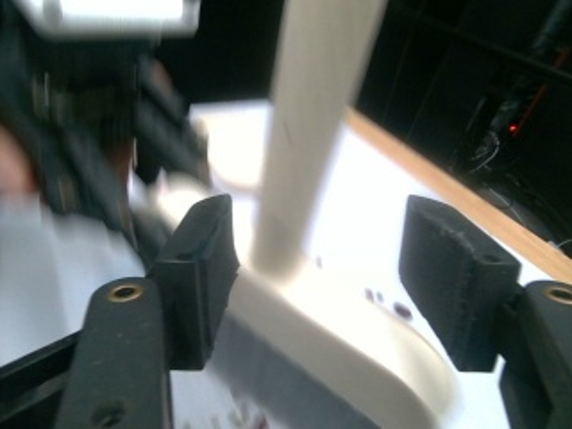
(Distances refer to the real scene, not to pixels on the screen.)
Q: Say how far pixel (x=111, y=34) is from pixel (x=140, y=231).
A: 92 mm
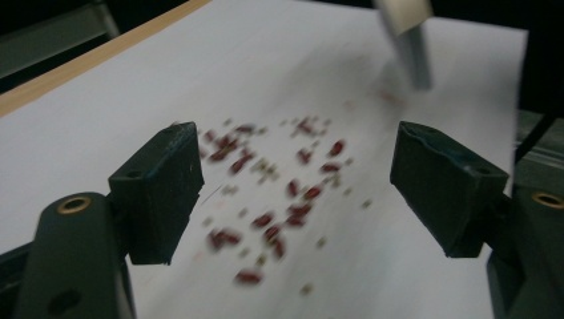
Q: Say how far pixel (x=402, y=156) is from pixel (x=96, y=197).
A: 96 mm
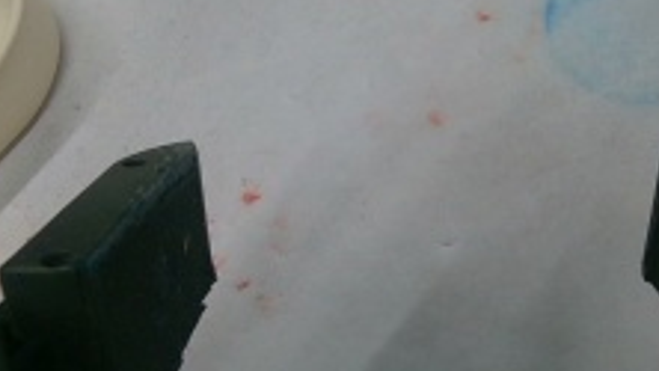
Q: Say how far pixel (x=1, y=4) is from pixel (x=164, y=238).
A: 145 mm
